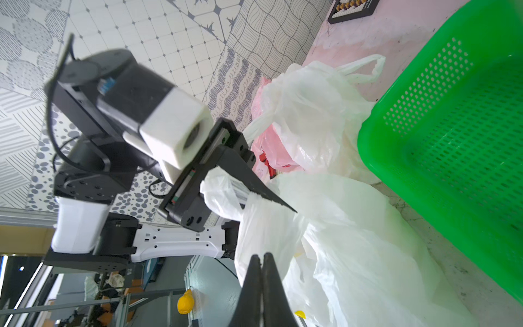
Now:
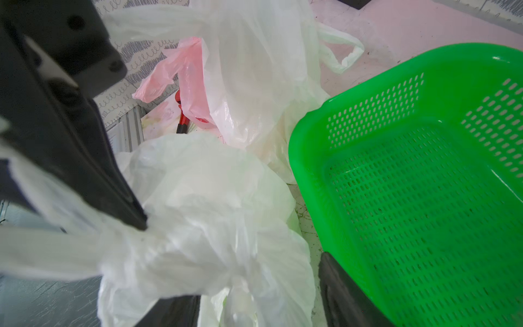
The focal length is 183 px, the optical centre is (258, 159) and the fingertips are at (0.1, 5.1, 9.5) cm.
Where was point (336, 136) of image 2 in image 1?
[400, 125]
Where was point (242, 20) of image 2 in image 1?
[293, 101]
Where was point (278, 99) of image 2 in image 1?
[334, 129]
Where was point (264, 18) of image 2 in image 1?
[304, 92]
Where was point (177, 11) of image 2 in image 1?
[260, 118]
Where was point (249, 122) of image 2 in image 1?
[322, 152]
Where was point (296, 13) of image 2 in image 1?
[321, 77]
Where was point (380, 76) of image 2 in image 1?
[412, 63]
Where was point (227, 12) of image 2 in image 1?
[283, 102]
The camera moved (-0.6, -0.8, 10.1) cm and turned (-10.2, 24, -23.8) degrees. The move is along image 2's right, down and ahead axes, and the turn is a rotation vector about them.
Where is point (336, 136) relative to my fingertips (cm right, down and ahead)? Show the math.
In image 1: (400, 125)
Lens distortion: small
Corrected for the turn = (400, 125) rotated by (10.2, -24, 23.8) degrees = (313, 137)
Shift in x = 313 - 336 = -23 px
Pixels from centre = 313 - 258 = 55 px
Depth = (focal length * move right - pixels from centre * move ahead) / shift = (183 * (-0.6) - 55 * 10.1) / (-23) = (-109.8 - 555.5) / (-23) = -665.3 / (-23) = 28.9 cm
Right of the camera: about 12.2 cm
Down from the camera: about -3.5 cm
From the fingertips = (right, down, depth) - fingertips = (12.2, -3.5, 28.9) - (0.1, 5.1, 9.5) = (12.1, -8.6, 19.4) cm
Between the fingers? no
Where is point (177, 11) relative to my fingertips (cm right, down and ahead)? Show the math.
In image 1: (260, 118)
Lens distortion: small, but non-square pixels can throw off triangulation
Depth: about 15.8 cm
Right of the camera: about -7.1 cm
Down from the camera: about -12.0 cm
From the fingertips = (right, down, depth) - fingertips = (-7.1, -12.0, 15.8) - (0.1, 5.1, 9.5) = (-7.2, -17.1, 6.3) cm
Between the fingers? no
